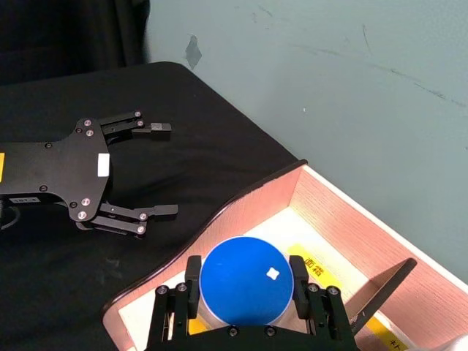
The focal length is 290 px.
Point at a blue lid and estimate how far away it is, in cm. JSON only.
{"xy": [246, 281], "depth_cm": 13.8}
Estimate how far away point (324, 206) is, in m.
0.245
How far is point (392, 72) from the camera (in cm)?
31.8
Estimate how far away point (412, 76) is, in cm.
30.3
